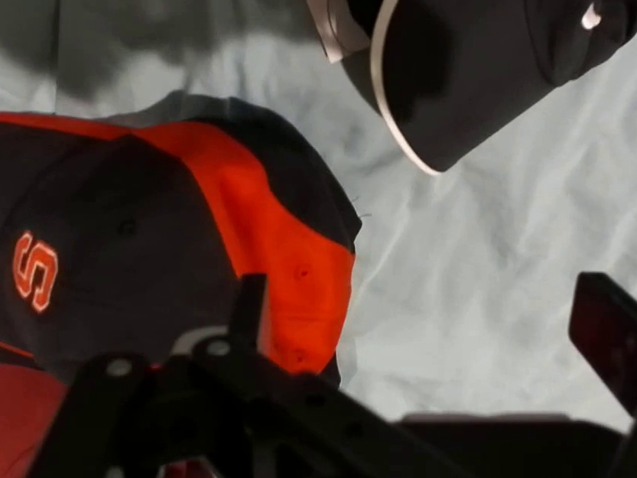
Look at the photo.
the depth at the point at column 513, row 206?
40.8 cm
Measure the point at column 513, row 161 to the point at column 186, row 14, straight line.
23.3 cm
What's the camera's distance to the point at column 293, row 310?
32.0 cm
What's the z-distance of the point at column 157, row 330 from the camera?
26.7 cm
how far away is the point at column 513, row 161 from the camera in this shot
38.8 cm
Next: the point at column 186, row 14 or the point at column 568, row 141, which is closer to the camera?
the point at column 186, row 14
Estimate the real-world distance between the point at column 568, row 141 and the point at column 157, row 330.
29.4 cm
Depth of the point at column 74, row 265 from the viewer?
25.9 cm
